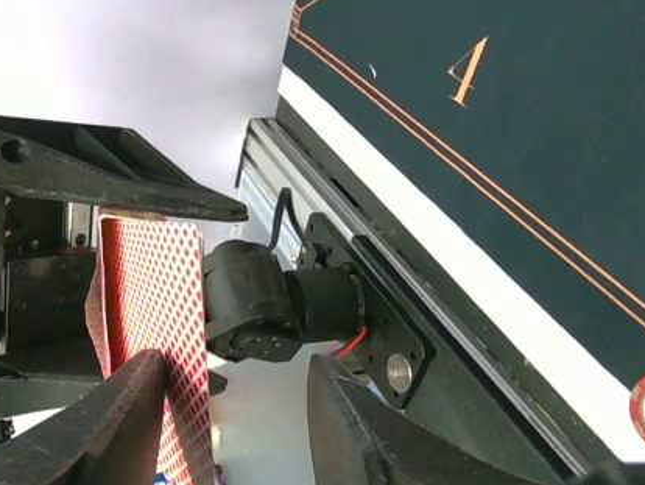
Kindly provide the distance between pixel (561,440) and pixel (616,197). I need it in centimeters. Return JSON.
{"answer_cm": 14.0}
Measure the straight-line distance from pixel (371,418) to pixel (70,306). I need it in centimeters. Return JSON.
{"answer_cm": 19.4}
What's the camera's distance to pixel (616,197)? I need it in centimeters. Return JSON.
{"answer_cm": 32.8}
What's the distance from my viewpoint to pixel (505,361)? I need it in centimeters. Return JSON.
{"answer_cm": 39.6}
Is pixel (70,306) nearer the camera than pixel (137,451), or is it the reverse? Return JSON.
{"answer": "pixel (137,451)"}
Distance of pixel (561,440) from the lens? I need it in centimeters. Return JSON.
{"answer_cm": 36.1}
